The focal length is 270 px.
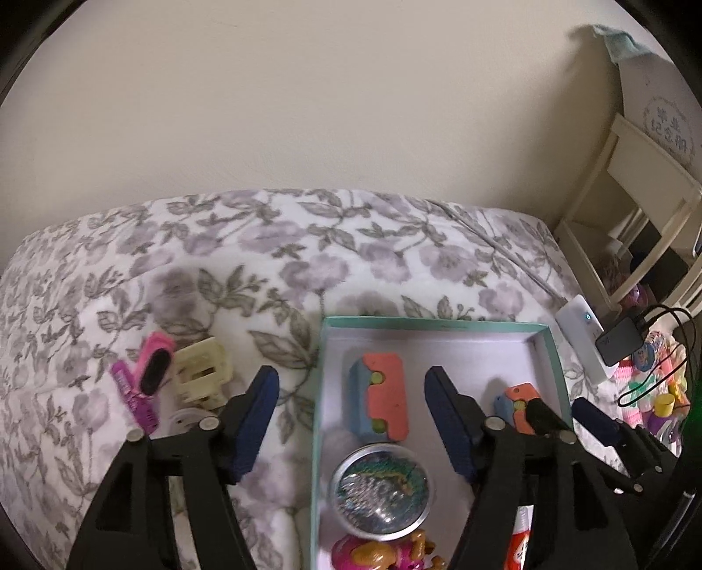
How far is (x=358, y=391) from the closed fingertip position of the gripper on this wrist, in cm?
7.0

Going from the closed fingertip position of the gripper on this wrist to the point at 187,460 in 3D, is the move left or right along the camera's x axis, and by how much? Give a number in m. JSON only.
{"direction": "left", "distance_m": 0.044}

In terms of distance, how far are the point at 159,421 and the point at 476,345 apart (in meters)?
0.303

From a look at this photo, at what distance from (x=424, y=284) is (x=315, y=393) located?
0.158 meters

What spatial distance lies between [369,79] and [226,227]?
0.265 metres

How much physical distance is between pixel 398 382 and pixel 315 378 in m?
0.067

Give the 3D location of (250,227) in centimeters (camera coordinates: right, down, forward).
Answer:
(-12.2, -9.1, 30.6)

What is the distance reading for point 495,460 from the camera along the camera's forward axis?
56mm

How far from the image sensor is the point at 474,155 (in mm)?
338

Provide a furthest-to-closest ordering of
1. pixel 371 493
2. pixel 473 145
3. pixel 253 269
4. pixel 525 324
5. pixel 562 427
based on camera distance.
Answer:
pixel 473 145 > pixel 253 269 > pixel 525 324 > pixel 371 493 > pixel 562 427

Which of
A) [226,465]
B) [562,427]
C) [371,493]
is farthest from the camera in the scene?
[371,493]

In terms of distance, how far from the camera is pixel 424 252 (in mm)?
302

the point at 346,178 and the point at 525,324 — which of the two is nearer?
the point at 525,324

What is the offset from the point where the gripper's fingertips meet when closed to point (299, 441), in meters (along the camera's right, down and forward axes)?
(-0.038, 0.072, 0.054)

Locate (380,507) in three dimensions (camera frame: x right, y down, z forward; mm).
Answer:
(19, 133, 137)

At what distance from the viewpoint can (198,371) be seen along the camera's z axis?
0.185 metres

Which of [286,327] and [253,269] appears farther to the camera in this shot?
[253,269]

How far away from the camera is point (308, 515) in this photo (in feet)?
0.496

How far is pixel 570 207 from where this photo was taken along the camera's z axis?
388 mm

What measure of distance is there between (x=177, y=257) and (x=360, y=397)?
0.863 feet

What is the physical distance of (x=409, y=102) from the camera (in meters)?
0.280

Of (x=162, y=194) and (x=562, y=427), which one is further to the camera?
(x=162, y=194)

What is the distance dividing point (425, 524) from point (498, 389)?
13.8cm

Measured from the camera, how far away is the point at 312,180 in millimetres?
362

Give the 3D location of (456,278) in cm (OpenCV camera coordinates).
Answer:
(12.1, -2.7, 28.9)

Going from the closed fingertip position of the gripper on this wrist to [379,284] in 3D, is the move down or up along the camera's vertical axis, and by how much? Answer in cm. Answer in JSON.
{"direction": "up", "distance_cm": 5.2}

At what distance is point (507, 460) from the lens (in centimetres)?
5.5
